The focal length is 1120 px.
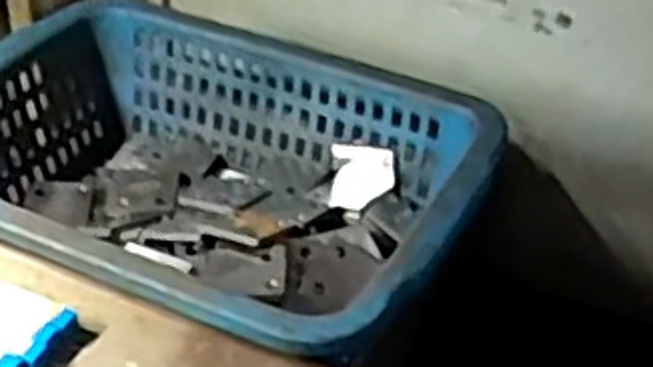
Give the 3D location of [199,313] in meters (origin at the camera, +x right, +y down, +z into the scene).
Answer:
(-0.064, 0.065, 0.560)

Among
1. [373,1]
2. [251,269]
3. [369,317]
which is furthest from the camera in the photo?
[373,1]

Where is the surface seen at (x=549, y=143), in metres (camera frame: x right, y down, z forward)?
(0.178, -0.032, 0.897)

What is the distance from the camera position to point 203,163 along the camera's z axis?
828 mm

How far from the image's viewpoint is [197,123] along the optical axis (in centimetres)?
82.1

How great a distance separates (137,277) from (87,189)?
0.201 meters

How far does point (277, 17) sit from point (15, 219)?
44.8 centimetres

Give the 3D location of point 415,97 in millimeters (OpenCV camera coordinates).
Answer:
(58, -56, 727)

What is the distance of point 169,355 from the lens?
55.7 cm

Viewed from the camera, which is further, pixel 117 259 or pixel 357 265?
pixel 357 265

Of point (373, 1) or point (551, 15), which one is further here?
point (373, 1)

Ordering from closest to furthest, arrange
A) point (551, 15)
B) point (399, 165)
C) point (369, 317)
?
1. point (369, 317)
2. point (399, 165)
3. point (551, 15)

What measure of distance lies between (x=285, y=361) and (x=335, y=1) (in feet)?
1.535

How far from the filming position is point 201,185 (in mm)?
784

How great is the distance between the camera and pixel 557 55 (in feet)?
2.826

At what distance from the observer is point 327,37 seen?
990 millimetres

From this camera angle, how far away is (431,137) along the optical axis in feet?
2.396

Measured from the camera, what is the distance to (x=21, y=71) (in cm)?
75.2

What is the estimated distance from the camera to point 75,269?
0.588 m

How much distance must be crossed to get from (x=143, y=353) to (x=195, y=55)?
0.301 m

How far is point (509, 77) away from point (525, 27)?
46mm
